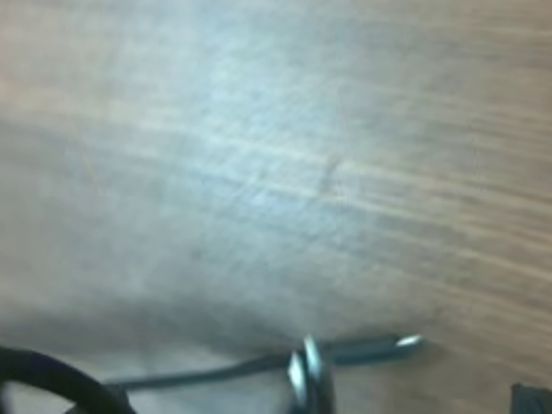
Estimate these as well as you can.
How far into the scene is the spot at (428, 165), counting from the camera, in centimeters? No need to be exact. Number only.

20

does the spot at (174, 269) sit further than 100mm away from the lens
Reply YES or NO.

YES

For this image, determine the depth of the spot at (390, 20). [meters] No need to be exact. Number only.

0.21

